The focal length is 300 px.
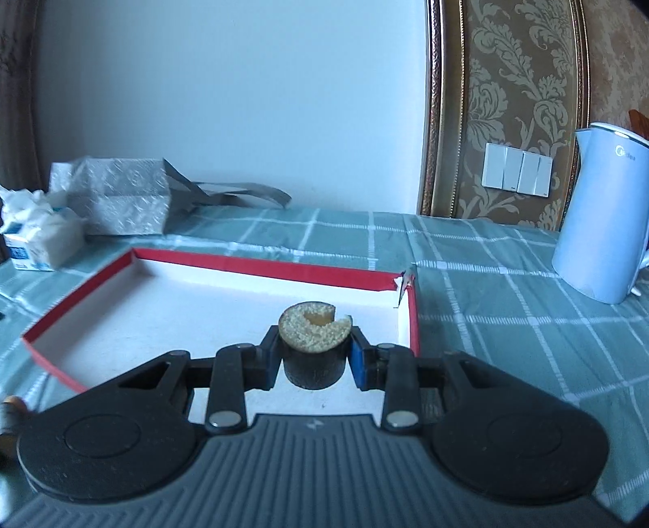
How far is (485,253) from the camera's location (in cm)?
38.3

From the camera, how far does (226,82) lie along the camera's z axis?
1.922ft

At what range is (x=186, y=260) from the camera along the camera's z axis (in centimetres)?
31.2

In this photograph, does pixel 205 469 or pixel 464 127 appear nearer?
pixel 205 469

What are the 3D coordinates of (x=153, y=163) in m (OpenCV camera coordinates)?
(-0.232, -0.139, 0.382)

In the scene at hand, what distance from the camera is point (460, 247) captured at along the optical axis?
1.315ft

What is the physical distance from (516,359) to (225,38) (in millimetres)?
774

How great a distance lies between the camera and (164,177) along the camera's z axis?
0.396m

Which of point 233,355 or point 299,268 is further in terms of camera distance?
point 299,268

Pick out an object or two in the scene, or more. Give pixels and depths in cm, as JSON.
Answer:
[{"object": "red tray", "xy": [73, 300], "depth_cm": 23.2}]

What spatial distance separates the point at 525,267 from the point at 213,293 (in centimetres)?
39.8

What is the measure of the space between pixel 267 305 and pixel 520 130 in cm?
57.8

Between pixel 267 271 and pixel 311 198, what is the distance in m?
0.422

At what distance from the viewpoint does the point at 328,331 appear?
4.59 inches

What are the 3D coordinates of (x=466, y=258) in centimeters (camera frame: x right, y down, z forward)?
(20.6, 0.0, 36.9)

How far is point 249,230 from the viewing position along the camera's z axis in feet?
1.451

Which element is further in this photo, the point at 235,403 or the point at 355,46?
the point at 355,46

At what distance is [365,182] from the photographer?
2.137ft
